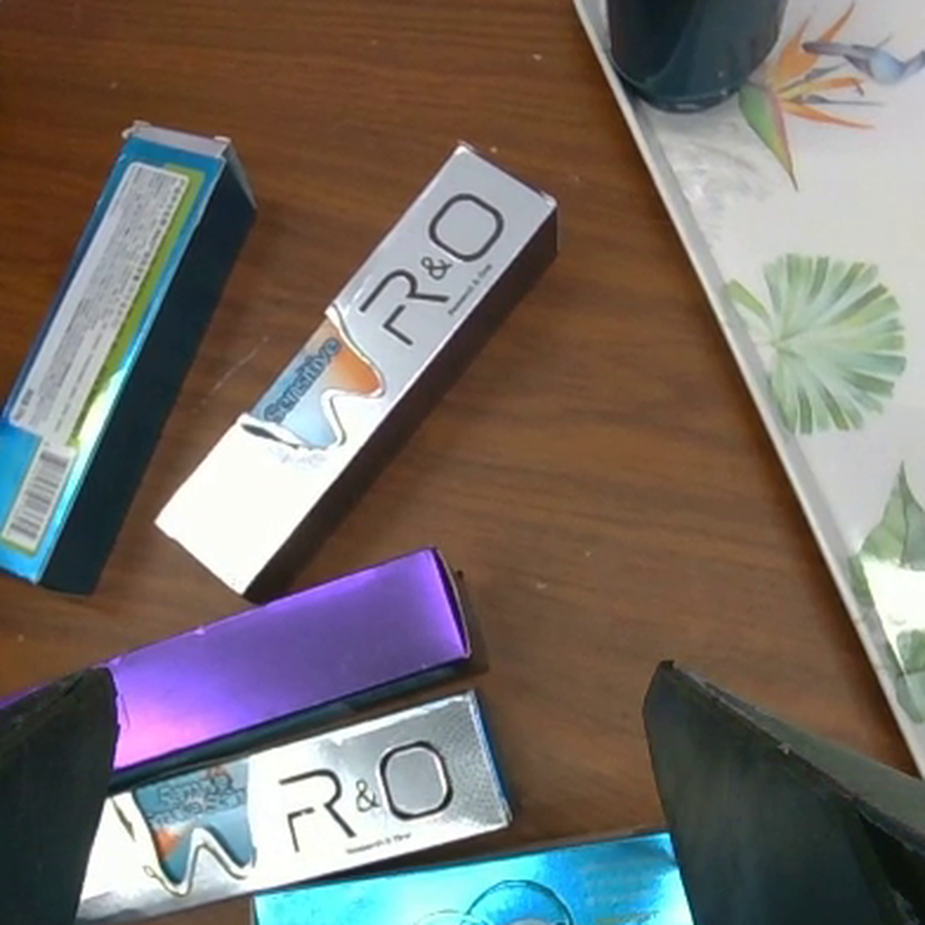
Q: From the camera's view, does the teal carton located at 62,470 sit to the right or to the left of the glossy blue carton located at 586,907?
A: left
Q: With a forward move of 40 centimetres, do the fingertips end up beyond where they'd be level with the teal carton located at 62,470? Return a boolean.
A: true
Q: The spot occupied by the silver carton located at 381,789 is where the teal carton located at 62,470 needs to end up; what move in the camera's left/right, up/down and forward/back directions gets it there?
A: 12.5 centimetres to the right; 11.5 centimetres down; 4.4 centimetres back
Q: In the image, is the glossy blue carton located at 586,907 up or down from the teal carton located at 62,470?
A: down
